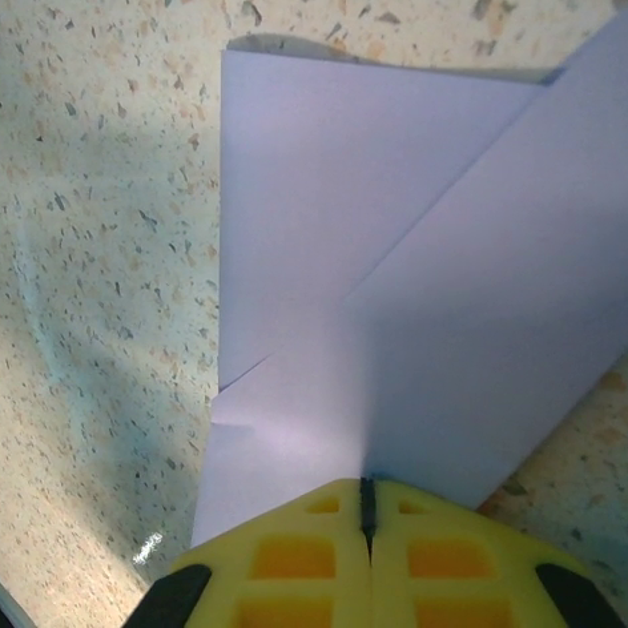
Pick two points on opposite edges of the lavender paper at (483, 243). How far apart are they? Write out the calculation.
Physical span ≈ 5.3 cm
Edge pixels: (463, 74), (511, 471)
Span in pixels = √((511 - 463)² + (471 - 74)²) = 400 px
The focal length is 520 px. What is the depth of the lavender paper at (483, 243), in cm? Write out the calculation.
Distance = focal length · physical span / span in pixels = 520 · 5.3 / 400 = 6.9 cm
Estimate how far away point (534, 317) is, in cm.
6.5
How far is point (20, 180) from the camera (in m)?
0.145
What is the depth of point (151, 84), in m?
0.099
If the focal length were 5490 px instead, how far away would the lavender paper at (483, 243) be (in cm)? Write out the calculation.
Distance = focal length · physical span / span in pixels = 5490 · 5.3 / 400 = 72.7 cm
